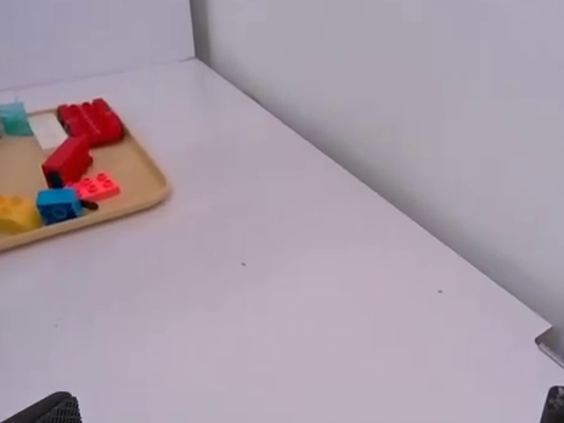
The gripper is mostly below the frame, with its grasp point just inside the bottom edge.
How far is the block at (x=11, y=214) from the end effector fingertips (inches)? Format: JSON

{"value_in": 17.2}

